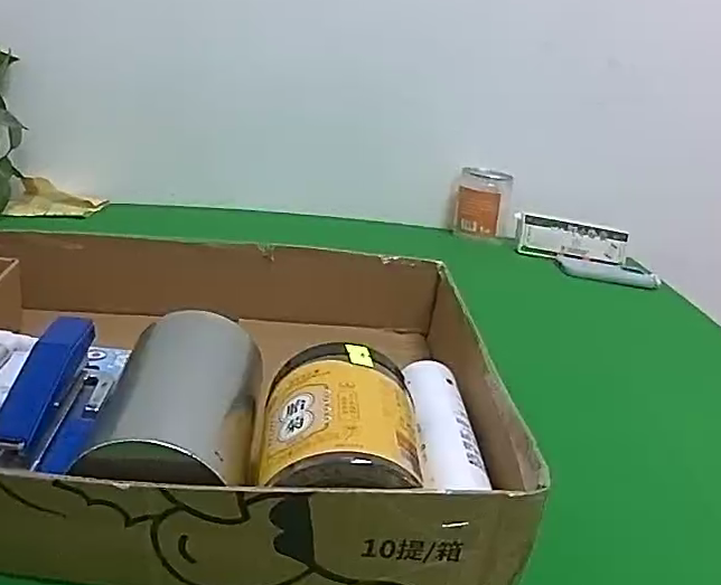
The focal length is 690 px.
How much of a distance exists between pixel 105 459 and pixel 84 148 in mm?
861

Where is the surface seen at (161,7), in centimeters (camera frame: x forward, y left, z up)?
(96.9, 28.6, 44.9)

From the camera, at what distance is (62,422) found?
1.193 feet

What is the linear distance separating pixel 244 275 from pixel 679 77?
0.887m

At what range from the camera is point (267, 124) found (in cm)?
105.0

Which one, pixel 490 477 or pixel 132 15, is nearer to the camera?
pixel 490 477

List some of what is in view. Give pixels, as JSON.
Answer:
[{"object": "white bottle", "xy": [447, 424]}]

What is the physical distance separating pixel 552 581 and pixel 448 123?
34.02 inches

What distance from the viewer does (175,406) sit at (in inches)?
12.76

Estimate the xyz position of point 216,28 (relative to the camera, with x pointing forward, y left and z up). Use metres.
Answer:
(0.990, 0.205, 0.411)

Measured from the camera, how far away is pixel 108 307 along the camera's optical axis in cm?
60.2

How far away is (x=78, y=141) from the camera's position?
40.37 inches

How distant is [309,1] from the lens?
3.244 feet

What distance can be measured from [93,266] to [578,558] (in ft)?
1.548

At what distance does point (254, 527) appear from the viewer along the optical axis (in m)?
0.273

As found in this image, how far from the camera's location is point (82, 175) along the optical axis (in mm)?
1046

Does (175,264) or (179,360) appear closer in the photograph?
(179,360)

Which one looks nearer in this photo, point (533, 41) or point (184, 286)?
point (184, 286)
